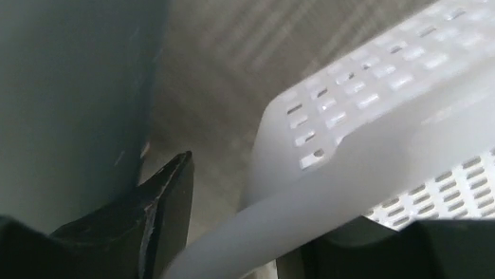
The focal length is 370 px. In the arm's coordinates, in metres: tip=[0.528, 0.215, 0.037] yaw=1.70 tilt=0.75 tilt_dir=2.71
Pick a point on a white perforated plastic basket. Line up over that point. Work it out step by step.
White perforated plastic basket: at (424, 160)
Spot straight below the gripper: (209, 149)
Offset right in the image ~ 0.004 m
Offset up in the image ~ 0.030 m, ignoring height (the point only appears below the landing spot because of the viewpoint)
Image right, in the arm's axes = (cos(yaw), sin(yaw)) = (cos(1.70), sin(1.70)) = (-0.129, 0.992)
Image up, in the arm's axes = (-sin(yaw), cos(yaw)) = (-0.992, -0.129)
Move = offset right * image right + offset up * image up = 0.004 * (-0.129, 0.992) + 0.030 * (-0.992, -0.129) = (-0.030, 0.000) m
New position = tip + move = (0.528, 0.215) + (-0.030, 0.000) = (0.498, 0.215) m
Length of the move = sqrt((-0.030)**2 + 0.000**2) = 0.030 m
Lined up already (within 0.02 m)? 0.030 >= 0.02, so no
